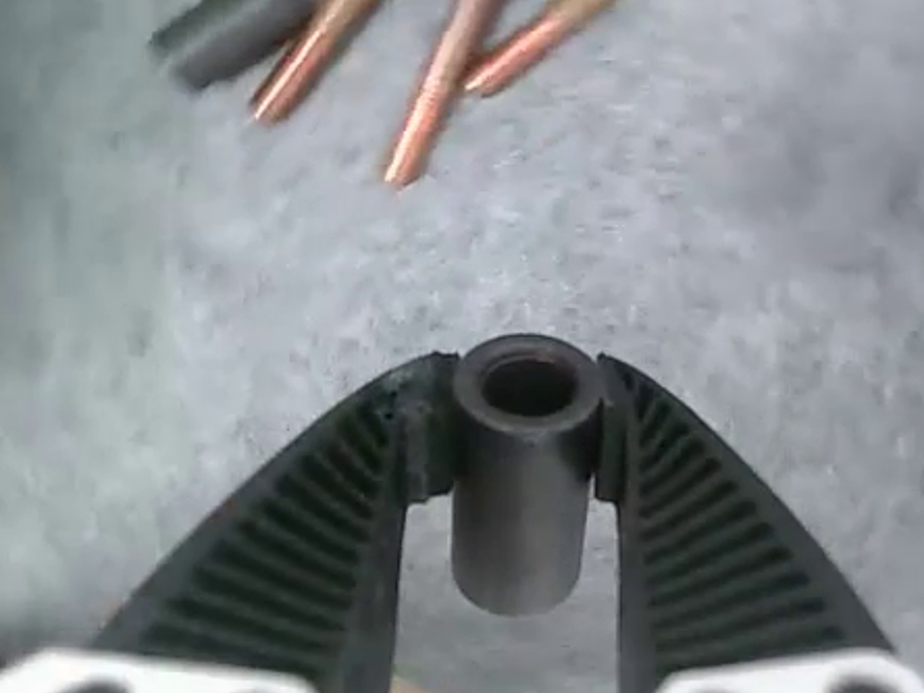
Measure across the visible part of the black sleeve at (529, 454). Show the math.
Actual size ≈ 4.2 cm
Edge pixels: (527, 613), (531, 336)
Size in pixels = √((531 − 527)² + (613 − 336)²) = 277 px
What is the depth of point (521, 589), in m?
0.136
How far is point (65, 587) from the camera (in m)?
0.264
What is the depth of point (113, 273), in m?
0.250
